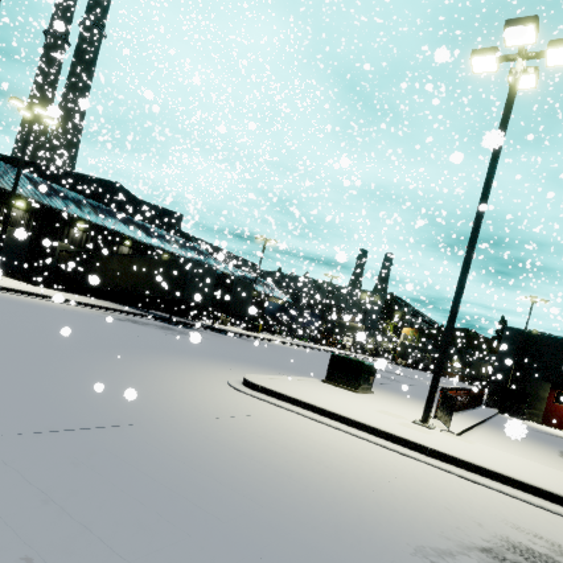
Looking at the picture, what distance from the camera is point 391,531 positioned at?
4.28 m

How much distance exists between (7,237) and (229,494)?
36.2 m

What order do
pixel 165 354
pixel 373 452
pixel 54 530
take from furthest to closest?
pixel 165 354, pixel 373 452, pixel 54 530

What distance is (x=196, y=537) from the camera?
3.26 meters

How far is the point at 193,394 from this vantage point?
28.3 feet

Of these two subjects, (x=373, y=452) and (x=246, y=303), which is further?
(x=246, y=303)

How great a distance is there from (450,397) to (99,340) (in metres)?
10.4

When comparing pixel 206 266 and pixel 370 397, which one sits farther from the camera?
pixel 206 266

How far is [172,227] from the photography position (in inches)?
1828

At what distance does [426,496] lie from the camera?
578cm

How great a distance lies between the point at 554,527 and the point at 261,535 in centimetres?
498

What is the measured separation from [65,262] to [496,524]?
1453 inches

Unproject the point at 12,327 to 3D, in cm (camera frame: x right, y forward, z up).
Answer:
(-721, 1131, -130)

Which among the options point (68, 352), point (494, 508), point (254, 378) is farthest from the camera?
point (254, 378)

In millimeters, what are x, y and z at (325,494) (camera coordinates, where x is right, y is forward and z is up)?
(539, 4873, -2622)

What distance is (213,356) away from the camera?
16.4 metres

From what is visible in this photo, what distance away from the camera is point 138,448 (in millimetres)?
4878

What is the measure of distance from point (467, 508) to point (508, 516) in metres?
0.68

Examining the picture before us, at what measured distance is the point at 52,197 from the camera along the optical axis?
31.7 meters

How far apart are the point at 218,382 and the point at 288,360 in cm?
1346

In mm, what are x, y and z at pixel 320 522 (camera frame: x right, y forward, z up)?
(401, 4086, -2502)

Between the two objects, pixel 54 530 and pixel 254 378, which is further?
pixel 254 378

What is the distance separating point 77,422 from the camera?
526 cm
